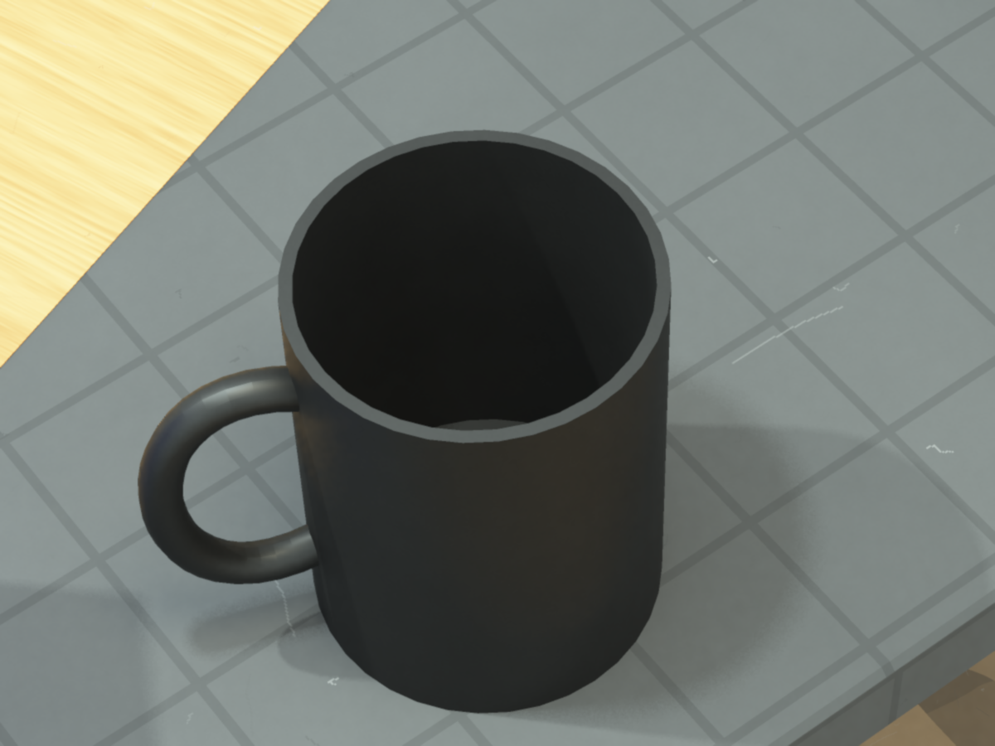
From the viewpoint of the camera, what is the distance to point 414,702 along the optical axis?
0.760 metres

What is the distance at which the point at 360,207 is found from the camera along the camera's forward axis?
0.719 meters

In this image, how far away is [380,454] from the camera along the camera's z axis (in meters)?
0.681

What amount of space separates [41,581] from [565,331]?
0.456 feet

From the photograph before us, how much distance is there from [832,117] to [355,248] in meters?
0.182

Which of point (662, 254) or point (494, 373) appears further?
point (494, 373)

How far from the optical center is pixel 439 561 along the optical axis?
70.7 centimetres

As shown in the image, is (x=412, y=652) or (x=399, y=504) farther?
(x=412, y=652)

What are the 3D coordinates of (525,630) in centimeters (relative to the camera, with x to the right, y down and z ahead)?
(0.6, 5.7, 73.0)

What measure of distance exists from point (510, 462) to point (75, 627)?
147 mm

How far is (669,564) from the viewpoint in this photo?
0.780 meters

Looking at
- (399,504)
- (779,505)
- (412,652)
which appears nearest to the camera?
(399,504)

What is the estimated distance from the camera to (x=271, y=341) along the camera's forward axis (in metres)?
0.821

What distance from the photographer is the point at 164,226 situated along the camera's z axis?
844 millimetres

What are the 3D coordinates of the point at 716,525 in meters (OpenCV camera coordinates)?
(0.052, 0.036, 0.786)

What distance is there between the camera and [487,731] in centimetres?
75.5

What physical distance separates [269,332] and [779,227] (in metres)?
0.133

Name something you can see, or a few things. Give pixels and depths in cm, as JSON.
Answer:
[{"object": "mug", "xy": [463, 340], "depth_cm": 77.4}]
